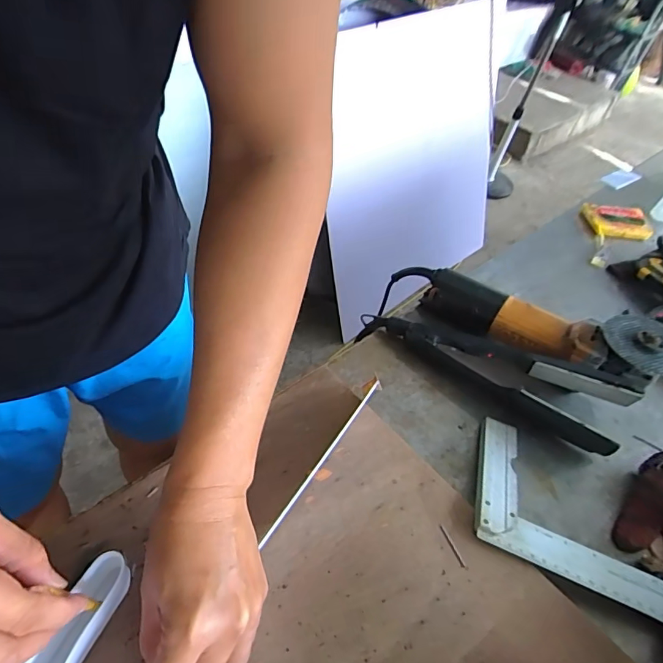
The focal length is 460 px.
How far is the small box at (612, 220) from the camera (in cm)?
79.3
